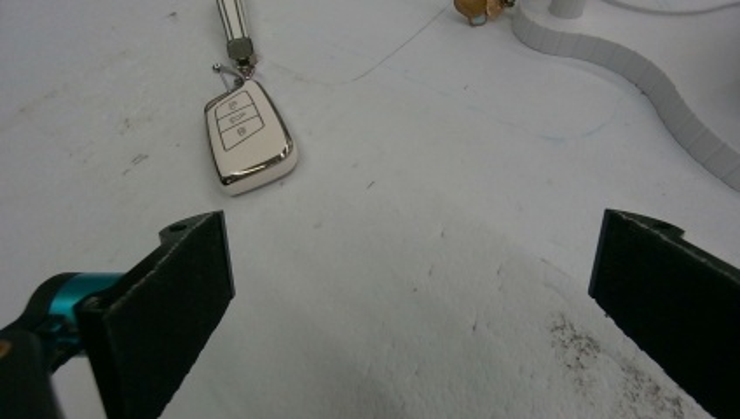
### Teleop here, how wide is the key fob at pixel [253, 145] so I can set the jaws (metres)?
0.036 m

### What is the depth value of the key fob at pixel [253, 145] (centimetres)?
18.3 cm

